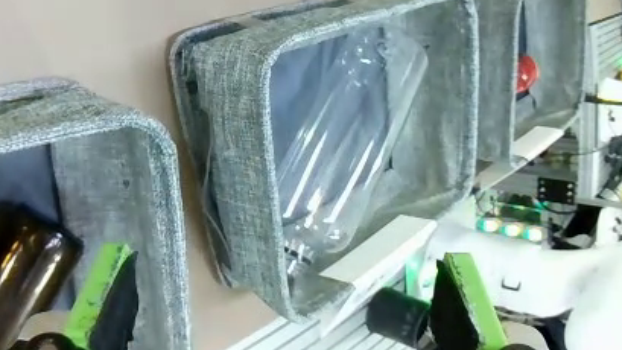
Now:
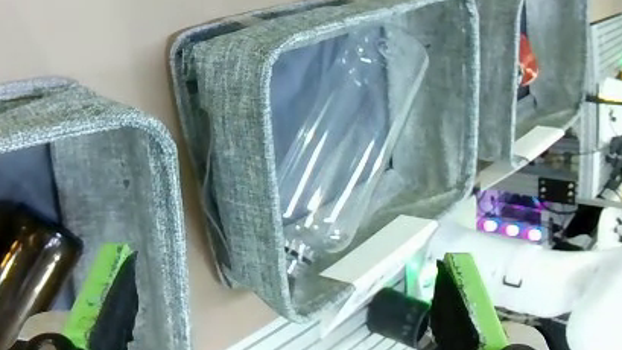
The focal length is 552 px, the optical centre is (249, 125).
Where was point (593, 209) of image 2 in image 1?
[593, 208]
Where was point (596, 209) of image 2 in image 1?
[596, 208]
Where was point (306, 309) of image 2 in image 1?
[305, 309]
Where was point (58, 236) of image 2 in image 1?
[59, 237]
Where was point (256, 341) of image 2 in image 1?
[255, 341]
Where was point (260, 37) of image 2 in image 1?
[260, 38]
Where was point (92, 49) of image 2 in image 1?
[92, 50]
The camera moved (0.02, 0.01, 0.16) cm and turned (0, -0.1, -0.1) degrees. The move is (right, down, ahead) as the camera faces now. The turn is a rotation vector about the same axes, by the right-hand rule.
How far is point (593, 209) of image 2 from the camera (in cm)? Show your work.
Match in image 1: (593, 208)
Lens distortion: too large to triangulate
Estimated depth ≈ 176.1 cm
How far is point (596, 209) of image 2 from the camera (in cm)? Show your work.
Match in image 1: (596, 208)
Lens distortion: too large to triangulate
Estimated depth ≈ 175.3 cm
